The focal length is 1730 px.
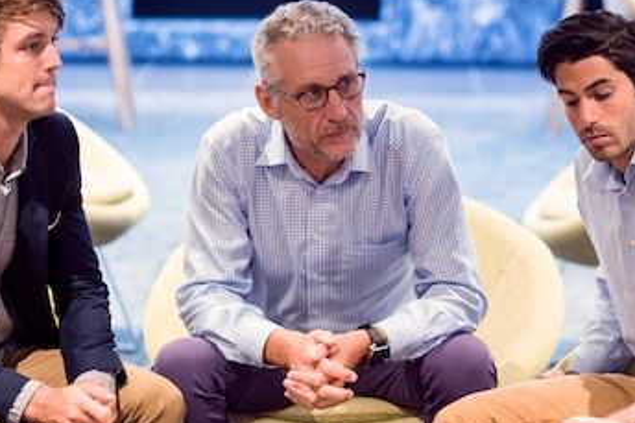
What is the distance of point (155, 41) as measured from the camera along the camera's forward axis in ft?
40.2

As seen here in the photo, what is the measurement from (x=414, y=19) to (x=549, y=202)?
25.0ft

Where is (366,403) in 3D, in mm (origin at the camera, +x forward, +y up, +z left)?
(3313, -366, -93)

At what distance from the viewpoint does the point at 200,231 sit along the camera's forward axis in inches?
135

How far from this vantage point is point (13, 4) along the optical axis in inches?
122

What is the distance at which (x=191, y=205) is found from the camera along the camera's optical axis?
11.5 ft

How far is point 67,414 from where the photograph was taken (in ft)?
9.60

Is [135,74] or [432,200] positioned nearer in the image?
[432,200]

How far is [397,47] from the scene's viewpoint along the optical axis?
12166 millimetres

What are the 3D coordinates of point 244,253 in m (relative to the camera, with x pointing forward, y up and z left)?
(3.45, -0.08, 0.15)

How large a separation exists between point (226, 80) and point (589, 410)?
8.52 metres

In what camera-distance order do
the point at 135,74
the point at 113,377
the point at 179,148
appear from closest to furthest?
the point at 113,377
the point at 179,148
the point at 135,74

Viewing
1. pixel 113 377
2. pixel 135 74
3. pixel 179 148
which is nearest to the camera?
pixel 113 377

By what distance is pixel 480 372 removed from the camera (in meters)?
3.23

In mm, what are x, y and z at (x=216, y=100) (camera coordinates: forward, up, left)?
(10368, 665, 604)

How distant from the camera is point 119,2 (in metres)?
12.2

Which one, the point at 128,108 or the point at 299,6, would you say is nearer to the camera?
the point at 299,6

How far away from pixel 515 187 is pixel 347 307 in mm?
4285

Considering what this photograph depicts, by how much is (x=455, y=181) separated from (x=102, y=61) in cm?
941

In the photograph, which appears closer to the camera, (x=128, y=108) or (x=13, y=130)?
(x=13, y=130)

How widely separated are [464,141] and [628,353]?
5608mm

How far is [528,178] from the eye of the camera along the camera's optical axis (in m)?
7.91

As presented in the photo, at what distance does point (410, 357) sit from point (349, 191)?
35 centimetres
